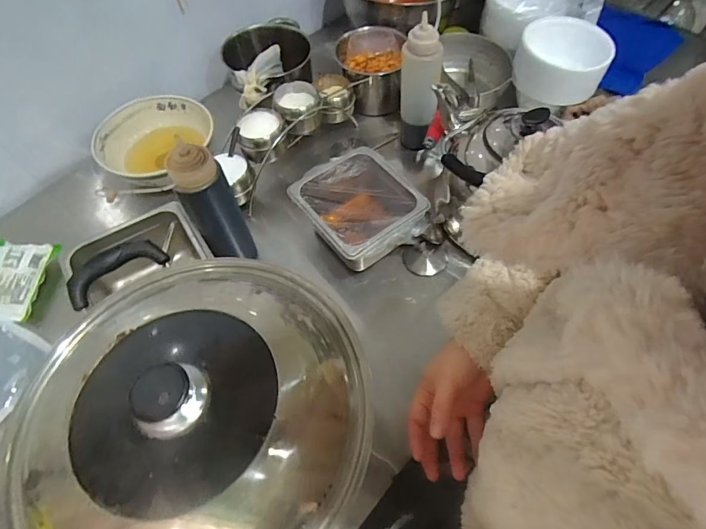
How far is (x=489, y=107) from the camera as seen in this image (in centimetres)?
78.3

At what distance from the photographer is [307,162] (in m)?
0.832

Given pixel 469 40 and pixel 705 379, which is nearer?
pixel 705 379

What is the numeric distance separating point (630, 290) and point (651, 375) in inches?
0.96

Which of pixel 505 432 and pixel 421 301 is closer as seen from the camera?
pixel 505 432

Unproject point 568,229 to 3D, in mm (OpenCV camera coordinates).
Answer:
(107, -17, 198)

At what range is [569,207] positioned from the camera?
0.198 metres

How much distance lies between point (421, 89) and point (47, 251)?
68.5 cm

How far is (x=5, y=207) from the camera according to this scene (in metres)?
0.801

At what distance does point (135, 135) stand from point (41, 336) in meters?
0.390

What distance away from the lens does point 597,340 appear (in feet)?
0.372

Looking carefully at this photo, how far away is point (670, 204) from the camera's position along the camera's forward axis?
16.3 centimetres

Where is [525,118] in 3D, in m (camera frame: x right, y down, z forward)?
(0.243, -0.204, 0.560)

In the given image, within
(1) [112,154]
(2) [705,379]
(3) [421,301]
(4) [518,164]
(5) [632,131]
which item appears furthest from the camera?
(1) [112,154]

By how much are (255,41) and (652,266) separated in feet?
2.871

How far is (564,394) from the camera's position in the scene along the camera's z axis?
221 mm

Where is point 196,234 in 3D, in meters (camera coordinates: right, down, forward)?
(-0.223, -0.044, 0.615)

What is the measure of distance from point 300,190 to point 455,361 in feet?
1.246

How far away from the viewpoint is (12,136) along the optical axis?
2.954ft

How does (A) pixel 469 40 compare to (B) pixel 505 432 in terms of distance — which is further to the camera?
(A) pixel 469 40

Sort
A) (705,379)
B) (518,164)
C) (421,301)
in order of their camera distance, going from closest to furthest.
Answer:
(705,379) < (518,164) < (421,301)

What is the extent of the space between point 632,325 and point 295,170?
0.769 metres

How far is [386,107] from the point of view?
0.875 metres
